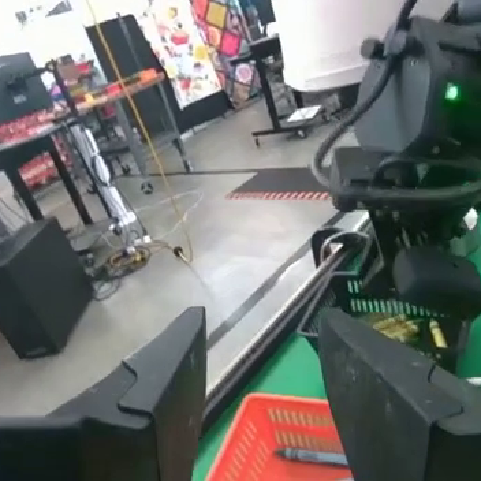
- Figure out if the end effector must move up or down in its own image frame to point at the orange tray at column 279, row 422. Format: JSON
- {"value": "down"}
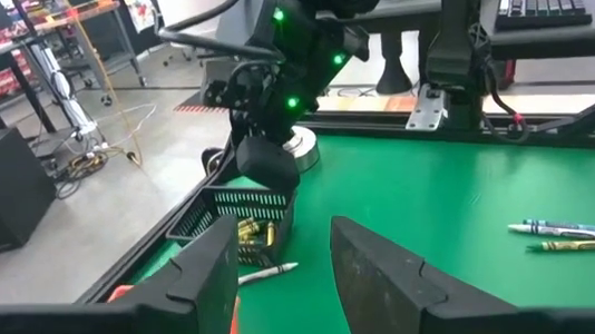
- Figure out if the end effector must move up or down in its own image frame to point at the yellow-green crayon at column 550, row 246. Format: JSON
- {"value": "down"}
